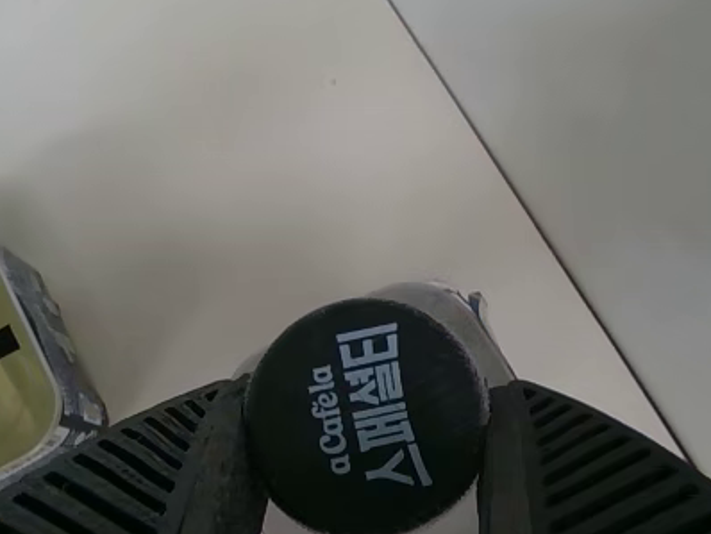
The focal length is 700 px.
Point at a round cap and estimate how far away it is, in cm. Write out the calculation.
Pixel: (368, 402)
Opposite edges: (312, 312), (419, 525)
Size in the image = sqrt((419 - 312)**2 + (525 - 312)**2) = 238 px
True size ~ 3.7 cm
Depth = focal length * true size / size in the image = 700 * 3.7 / 238 = 10.9 cm
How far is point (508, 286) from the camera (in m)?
0.29
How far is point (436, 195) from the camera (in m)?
0.30
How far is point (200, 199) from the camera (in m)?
0.29
